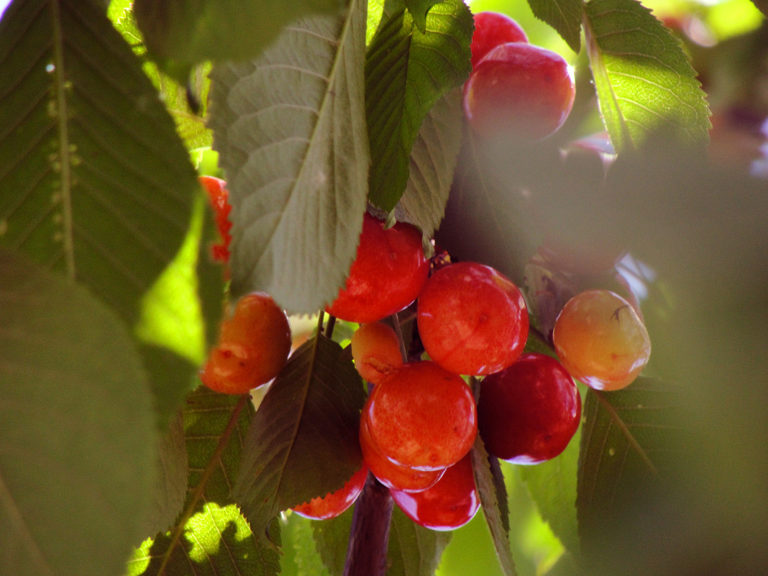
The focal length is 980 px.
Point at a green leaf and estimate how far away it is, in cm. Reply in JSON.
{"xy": [302, 433], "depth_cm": 18.4}
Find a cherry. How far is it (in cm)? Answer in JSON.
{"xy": [518, 93], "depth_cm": 19.5}
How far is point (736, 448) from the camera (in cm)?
19.3
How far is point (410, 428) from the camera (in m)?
0.172
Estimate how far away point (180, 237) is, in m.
0.121
